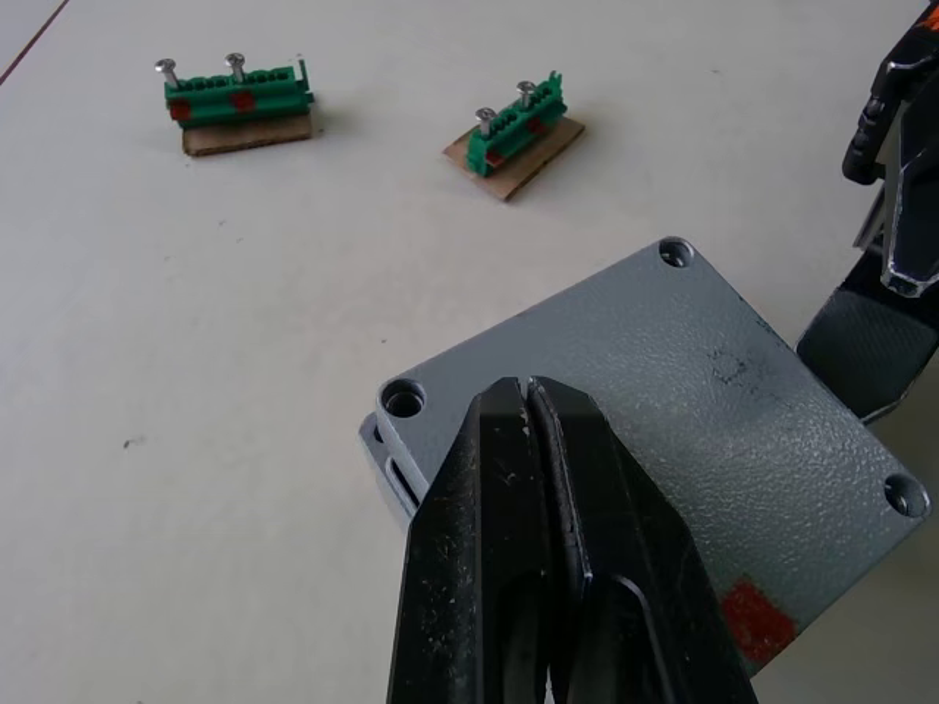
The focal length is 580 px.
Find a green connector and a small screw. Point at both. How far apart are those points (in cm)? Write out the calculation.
Green connector: at (503, 135), depth ≈ 20.0 cm
Small screw: at (165, 66), depth ≈ 18.6 cm
Offset in the image plane ≈ 11.3 cm
Depth offset = 20.0 - 18.6 = 1.4 cm
Straight-line distance = sqrt(offset in the image plane^2 + depth offset^2) = sqrt(11.3^2 + 1.4^2) = 11.4 cm
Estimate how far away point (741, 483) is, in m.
0.103
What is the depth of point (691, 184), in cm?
21.9
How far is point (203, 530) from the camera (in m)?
0.145
